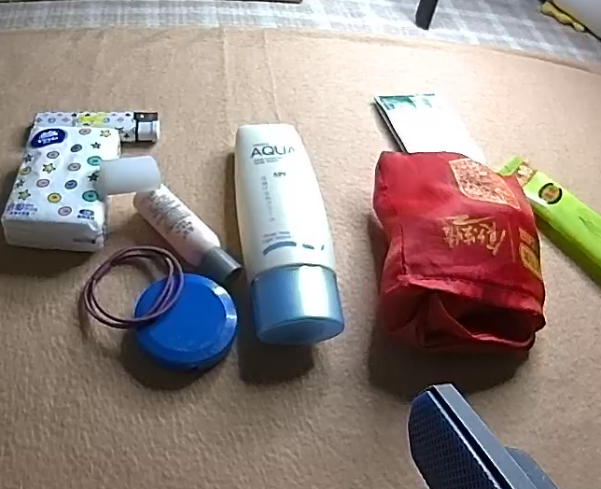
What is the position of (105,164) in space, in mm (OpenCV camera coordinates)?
(-101, -42, 287)

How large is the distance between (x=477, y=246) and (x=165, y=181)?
7.15 inches

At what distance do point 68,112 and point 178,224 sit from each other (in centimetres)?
13.4

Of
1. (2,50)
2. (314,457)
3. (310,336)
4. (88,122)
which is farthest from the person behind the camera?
(2,50)

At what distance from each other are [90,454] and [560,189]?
0.339 m

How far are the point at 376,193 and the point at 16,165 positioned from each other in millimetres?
219

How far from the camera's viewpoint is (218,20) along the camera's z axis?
450 millimetres

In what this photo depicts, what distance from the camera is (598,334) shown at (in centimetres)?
32.5

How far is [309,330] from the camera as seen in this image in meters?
0.270

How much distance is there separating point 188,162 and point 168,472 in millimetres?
188

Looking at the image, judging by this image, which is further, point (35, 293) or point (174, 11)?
point (174, 11)

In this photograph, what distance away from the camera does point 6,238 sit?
288mm

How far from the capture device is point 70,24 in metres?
0.418

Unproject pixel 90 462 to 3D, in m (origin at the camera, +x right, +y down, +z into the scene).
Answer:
(-0.089, 0.099, 0.231)

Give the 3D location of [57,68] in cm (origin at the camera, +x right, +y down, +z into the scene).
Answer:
(-17.5, -13.0, 37.9)

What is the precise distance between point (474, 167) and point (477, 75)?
179mm

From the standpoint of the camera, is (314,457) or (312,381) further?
(312,381)

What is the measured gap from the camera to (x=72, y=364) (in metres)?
0.255

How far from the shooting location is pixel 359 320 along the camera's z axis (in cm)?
30.1

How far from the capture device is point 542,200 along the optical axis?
1.200ft

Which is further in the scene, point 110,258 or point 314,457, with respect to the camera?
point 110,258

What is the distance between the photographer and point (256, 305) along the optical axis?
273mm

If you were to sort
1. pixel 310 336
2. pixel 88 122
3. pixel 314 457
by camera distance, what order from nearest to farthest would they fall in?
1. pixel 314 457
2. pixel 310 336
3. pixel 88 122
